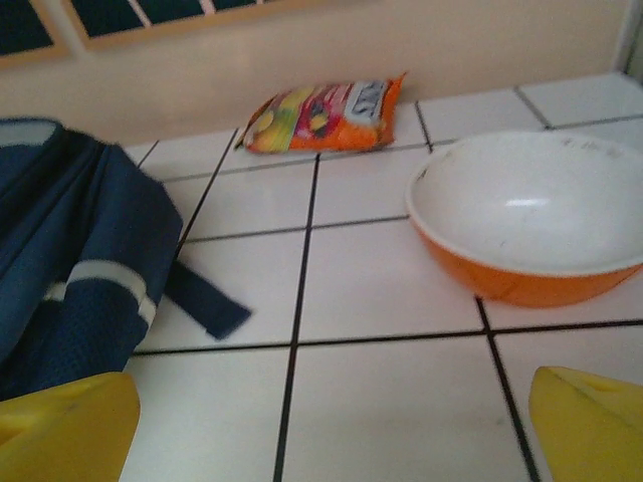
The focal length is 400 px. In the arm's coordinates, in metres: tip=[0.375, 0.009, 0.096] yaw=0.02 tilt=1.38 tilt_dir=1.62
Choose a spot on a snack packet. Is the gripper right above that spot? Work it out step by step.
Snack packet: at (322, 117)
Spot straight below the gripper: below the picture
Error right in the picture ~ -0.008 m
Error up in the picture ~ 0.302 m
Picture right, in the arm's axes = (cos(yaw), sin(yaw)) = (cos(0.02), sin(0.02)) = (1.000, 0.020)
Picture up, in the arm's axes = (-sin(yaw), cos(yaw)) = (-0.020, 1.000)
Move = error right * picture right + error up * picture up = -0.008 * (1.000, 0.020) + 0.302 * (-0.020, 1.000) = (-0.014, 0.302) m
Goal = tip + move = (0.375, 0.009) + (-0.014, 0.302) = (0.361, 0.311) m
Distance to move = sqrt((-0.014)**2 + 0.302**2) = 0.302 m
Lined up (within 0.02 m)? 0.302 >= 0.02, so no
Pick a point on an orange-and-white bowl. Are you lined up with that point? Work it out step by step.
Orange-and-white bowl: at (532, 231)
Spot straight below the gripper: below the picture
Error right in the picture ~ 0.108 m
Error up in the picture ~ 0.127 m
Picture right, in the arm's axes = (cos(yaw), sin(yaw)) = (cos(0.02), sin(0.02)) = (1.000, 0.020)
Picture up, in the arm's axes = (-sin(yaw), cos(yaw)) = (-0.020, 1.000)
Move = error right * picture right + error up * picture up = 0.108 * (1.000, 0.020) + 0.127 * (-0.020, 1.000) = (0.105, 0.129) m
Goal = tip + move = (0.375, 0.009) + (0.105, 0.129) = (0.480, 0.138) m
Distance to move = sqrt(0.105**2 + 0.129**2) = 0.166 m
Lined up (within 0.02 m)? 0.166 >= 0.02, so no
